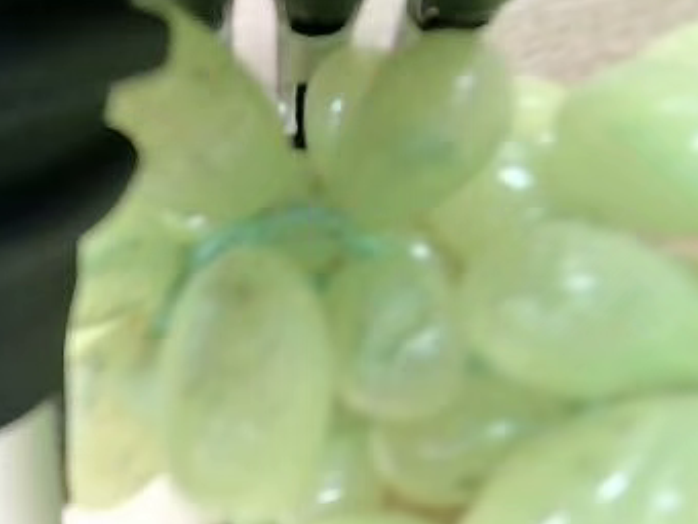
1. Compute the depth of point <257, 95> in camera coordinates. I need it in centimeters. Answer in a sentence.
The camera is separated from point <257, 95> by 11.1 centimeters.
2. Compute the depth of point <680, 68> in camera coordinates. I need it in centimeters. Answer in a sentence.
The camera is separated from point <680, 68> by 11.6 centimeters.
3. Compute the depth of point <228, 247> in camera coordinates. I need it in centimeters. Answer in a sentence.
The camera is separated from point <228, 247> by 10.2 centimeters.
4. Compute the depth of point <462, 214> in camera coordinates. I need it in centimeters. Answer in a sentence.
The camera is separated from point <462, 214> by 11.3 centimeters.
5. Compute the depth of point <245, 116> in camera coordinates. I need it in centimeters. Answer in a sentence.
The camera is separated from point <245, 116> by 10.8 centimeters.
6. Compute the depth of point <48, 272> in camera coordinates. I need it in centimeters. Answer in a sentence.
The camera is separated from point <48, 272> by 5.4 centimeters.
